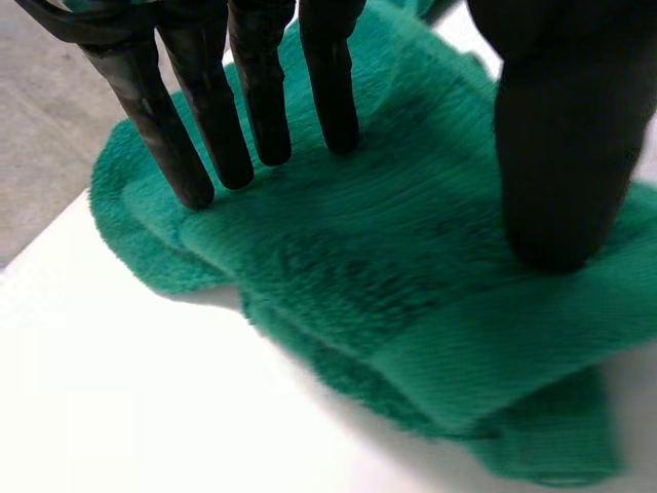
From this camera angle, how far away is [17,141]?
612 millimetres

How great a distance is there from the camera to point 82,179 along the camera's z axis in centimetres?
67.3

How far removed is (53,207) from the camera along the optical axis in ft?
2.146

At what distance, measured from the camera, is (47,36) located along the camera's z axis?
0.616m

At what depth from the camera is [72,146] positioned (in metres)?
0.658

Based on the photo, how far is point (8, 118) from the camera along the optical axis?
0.602 metres

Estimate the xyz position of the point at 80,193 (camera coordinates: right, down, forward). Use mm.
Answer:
(-419, -95, 674)

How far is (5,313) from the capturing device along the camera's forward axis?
15.11 inches

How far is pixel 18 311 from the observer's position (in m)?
0.375

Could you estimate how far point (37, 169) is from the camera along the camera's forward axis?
0.633m

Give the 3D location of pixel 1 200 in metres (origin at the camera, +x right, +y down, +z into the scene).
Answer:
(-0.502, -0.075, 0.611)
